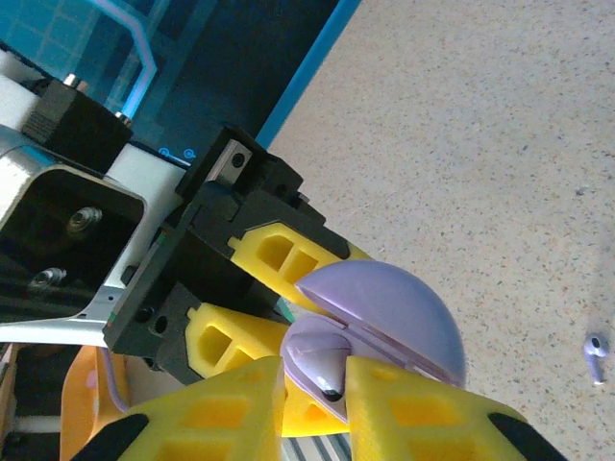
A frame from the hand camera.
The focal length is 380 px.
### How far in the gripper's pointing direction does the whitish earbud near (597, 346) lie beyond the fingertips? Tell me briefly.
121 millimeters along the approach axis.

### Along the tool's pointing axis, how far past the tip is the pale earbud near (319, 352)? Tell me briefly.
About 6 millimeters, forward only.

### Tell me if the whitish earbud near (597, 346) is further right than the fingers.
yes

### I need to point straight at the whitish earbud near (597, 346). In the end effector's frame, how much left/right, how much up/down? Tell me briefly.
Shift 188 millimeters right and 103 millimeters down.

